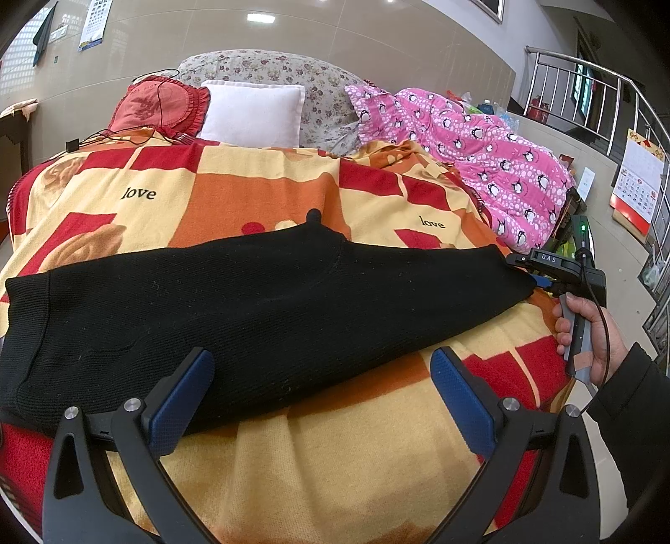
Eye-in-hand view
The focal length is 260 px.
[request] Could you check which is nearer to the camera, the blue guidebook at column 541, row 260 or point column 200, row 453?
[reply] Not in frame.
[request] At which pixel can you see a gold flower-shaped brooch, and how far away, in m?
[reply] Not in frame.
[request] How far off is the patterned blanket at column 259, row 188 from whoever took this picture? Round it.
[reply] About 0.33 m.
